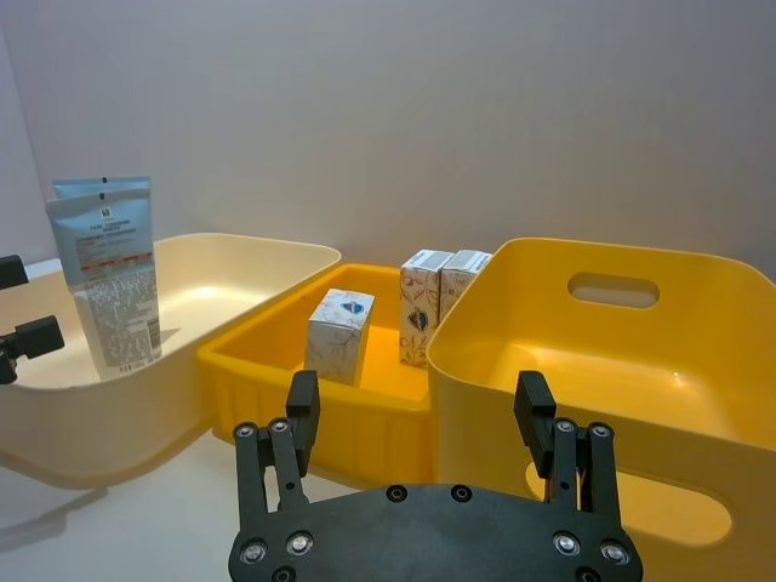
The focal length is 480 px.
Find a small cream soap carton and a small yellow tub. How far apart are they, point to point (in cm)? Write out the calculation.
Small cream soap carton: pixel (337, 330), depth ≈ 30.6 cm
Small yellow tub: pixel (376, 433), depth ≈ 29.3 cm
Difference in the image plane ≈ 6.7 cm
Depth difference = 30.6 - 29.3 = 1.3 cm
Straight-line distance = √(difference in the image plane² + depth difference²) = √(6.7² + 1.3²) = 6.8 cm
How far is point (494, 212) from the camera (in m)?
0.48
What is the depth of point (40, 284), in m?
0.47
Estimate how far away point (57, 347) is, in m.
0.26
